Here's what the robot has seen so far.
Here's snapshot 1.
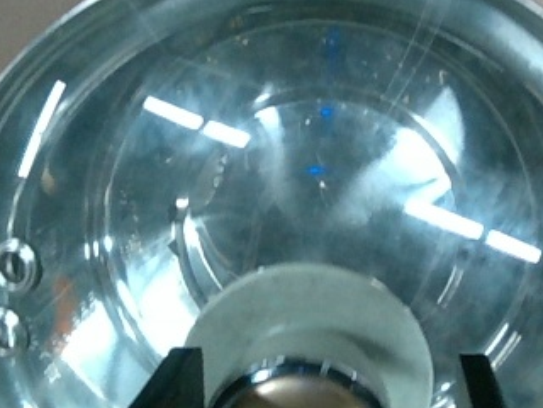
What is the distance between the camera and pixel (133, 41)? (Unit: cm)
19.8 centimeters
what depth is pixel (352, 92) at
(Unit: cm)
20.6 centimeters
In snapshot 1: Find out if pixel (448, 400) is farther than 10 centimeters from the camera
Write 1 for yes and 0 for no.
1
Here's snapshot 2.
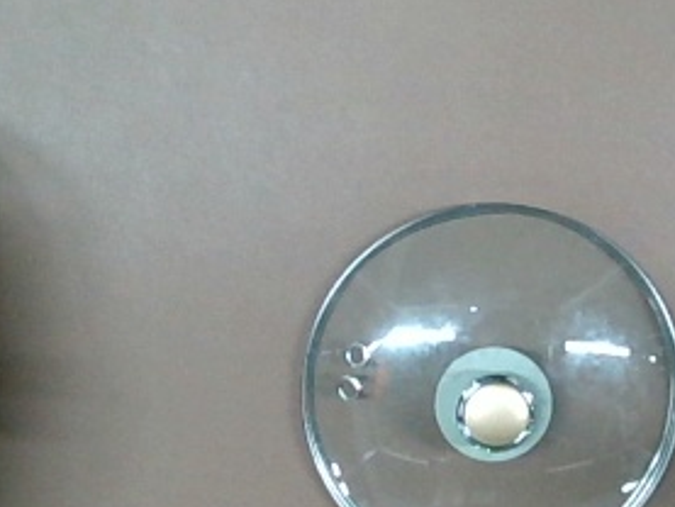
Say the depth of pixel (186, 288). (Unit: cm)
60.5 centimeters
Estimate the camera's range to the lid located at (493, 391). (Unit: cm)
52.9 centimeters
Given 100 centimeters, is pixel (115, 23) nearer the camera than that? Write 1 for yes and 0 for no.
1
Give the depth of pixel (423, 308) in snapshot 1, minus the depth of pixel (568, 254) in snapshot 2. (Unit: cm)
-35.9 centimeters
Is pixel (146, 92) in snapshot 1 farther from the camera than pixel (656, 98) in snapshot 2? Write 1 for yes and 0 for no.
0
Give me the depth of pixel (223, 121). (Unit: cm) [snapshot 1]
21.6 centimeters
